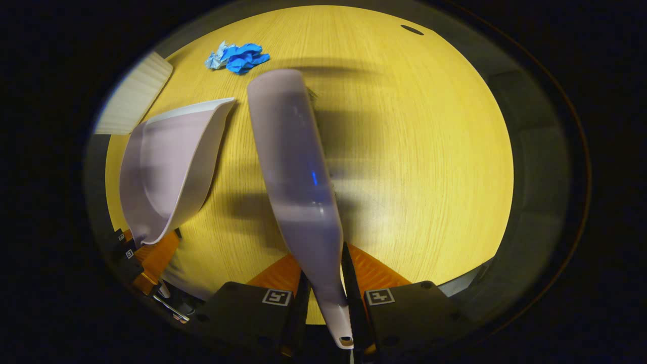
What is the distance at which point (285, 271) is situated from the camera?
0.328 feet

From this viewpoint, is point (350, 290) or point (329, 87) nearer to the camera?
point (350, 290)

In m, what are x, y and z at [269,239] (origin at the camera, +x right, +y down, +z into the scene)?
(-0.062, 0.060, 0.156)

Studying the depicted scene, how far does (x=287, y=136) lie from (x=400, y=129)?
12.8 cm

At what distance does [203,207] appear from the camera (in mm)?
151

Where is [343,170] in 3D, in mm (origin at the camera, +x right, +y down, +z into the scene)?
(15, -22, 148)

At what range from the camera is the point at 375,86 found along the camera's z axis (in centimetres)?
13.7

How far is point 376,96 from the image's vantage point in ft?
0.455

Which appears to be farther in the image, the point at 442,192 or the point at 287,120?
the point at 442,192

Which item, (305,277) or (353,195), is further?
(353,195)

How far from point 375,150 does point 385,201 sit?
58 mm

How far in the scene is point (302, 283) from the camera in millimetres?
86

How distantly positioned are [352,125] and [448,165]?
12.6cm

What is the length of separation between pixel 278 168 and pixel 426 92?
0.688ft

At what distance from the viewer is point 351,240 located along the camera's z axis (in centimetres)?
15.7

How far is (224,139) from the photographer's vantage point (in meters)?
0.142

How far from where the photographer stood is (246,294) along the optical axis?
0.198ft

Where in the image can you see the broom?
(295, 167)
